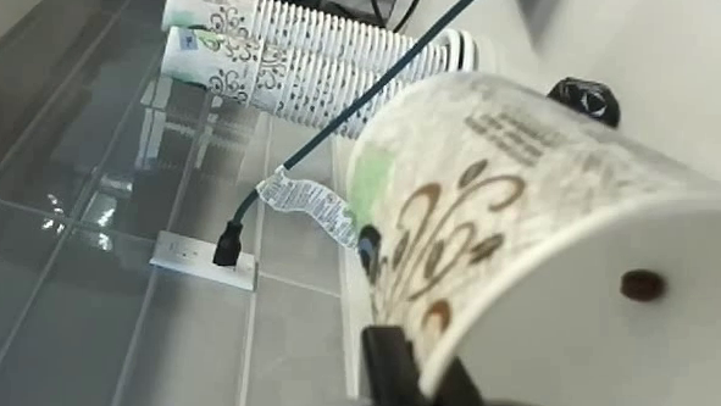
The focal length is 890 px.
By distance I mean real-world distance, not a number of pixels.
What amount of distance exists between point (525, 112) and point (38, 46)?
1.389m

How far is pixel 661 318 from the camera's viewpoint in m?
0.208

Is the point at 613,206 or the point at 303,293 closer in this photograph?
the point at 613,206

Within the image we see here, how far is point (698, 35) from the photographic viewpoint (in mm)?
659

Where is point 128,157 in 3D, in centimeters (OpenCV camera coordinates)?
(-31.0, -6.1, 117.8)

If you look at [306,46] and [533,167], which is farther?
[306,46]

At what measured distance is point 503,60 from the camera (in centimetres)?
109.7

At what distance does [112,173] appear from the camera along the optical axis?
44.16 inches

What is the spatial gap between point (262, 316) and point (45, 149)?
400mm

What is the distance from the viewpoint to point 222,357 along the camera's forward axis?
0.841 metres

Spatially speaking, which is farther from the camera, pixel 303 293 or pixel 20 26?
pixel 20 26

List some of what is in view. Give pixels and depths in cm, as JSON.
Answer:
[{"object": "paper cup", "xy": [542, 184], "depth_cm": 16.2}]

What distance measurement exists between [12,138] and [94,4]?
0.744 metres

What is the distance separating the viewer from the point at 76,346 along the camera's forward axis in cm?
77.6

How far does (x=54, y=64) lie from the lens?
1.401 metres

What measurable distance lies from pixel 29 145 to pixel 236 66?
285mm

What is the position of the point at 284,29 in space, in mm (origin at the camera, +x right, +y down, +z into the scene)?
(-107, -238, 1255)

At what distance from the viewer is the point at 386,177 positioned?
8.36 inches
